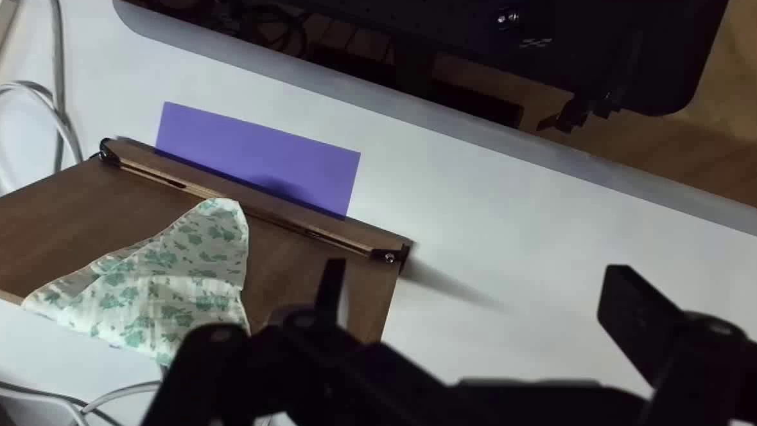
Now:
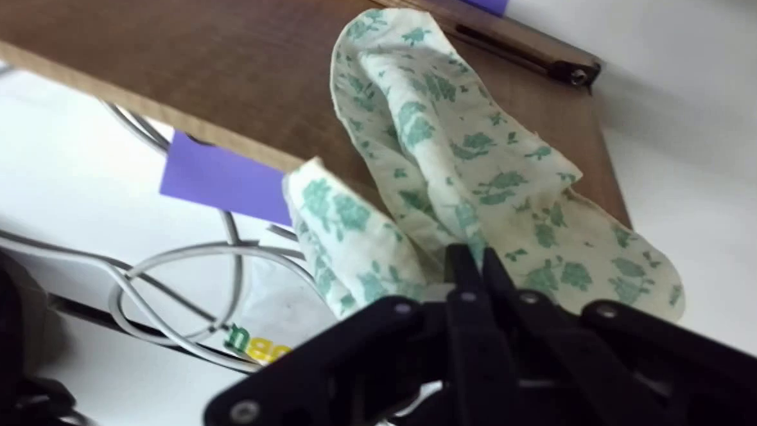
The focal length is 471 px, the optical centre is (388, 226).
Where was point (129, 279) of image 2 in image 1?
[83, 414]
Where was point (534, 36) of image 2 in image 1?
[363, 232]
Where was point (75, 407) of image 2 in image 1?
out of view
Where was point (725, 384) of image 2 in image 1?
on the gripper
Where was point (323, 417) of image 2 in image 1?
on the gripper
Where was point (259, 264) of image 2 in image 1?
hidden
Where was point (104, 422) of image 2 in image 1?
out of view
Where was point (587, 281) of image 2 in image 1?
hidden
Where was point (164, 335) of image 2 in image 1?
out of view
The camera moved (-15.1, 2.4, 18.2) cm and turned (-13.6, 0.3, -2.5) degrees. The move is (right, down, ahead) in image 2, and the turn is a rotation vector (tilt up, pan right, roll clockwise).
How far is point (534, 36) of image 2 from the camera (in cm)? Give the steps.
Same point in image 1: (363, 232)
Lens distortion: small
With the camera's turn undone = (363, 232) rotated by (13.6, -0.3, 2.5) degrees = (362, 117)
Parallax in x = 362 − 534 = -172 px
Pixels from centre = 362 − 388 = -26 px
Depth = (focal length × move right − pixels from centre × move ahead) ÷ parallax = (471 × (-15.1) − (-26) × 18.2) ÷ (-172) = (-7112.1 − (-473.2)) ÷ (-172) = -6638.9 ÷ (-172) = 38.6 cm
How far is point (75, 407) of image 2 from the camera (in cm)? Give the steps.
Same point in image 1: out of view, so can't triangulate
Depth ≈ 57.8 cm
